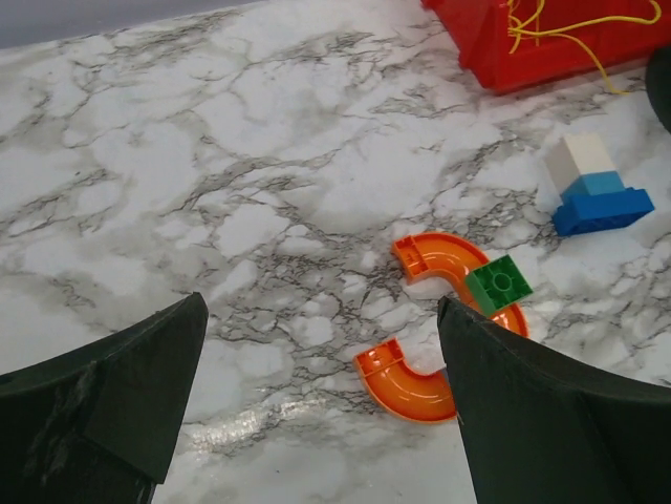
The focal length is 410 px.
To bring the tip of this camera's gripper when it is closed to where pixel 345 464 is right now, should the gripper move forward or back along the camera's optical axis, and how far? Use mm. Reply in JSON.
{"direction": "forward", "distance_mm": 118}

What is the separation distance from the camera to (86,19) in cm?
39.8

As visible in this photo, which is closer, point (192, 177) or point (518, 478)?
point (518, 478)

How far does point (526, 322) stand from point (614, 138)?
213mm

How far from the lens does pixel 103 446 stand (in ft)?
0.284

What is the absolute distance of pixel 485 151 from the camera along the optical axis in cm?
36.8

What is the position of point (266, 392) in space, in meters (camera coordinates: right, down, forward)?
(-0.049, 0.093, 0.282)

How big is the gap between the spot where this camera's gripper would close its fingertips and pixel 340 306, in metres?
0.159

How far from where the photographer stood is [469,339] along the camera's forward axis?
118 mm

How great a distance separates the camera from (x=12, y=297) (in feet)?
0.974

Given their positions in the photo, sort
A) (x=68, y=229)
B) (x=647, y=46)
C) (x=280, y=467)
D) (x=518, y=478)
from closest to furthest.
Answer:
1. (x=518, y=478)
2. (x=280, y=467)
3. (x=68, y=229)
4. (x=647, y=46)

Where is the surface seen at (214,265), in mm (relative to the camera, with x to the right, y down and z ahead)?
(-95, 6, 315)

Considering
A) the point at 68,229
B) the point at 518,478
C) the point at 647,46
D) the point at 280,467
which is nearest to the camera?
the point at 518,478

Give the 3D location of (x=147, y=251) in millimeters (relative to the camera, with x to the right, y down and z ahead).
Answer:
(-148, -4, 316)

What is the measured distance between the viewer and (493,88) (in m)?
0.396

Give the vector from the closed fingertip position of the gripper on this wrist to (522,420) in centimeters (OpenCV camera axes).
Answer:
(4.4, 1.5, -6.6)

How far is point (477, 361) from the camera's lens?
110 mm

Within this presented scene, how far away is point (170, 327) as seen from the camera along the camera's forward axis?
120mm

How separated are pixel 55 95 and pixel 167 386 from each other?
14.69 inches

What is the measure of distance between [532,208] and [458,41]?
18.7cm

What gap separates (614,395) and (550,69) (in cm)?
39.0

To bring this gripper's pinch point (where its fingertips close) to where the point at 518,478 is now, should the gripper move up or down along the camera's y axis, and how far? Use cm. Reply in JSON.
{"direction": "down", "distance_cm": 2.8}

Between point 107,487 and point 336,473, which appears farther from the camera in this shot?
point 336,473

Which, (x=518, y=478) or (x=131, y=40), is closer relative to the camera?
(x=518, y=478)

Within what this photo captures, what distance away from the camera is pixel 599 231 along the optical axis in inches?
13.46

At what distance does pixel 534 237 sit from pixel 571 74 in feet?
0.647

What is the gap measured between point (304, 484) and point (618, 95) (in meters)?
0.451
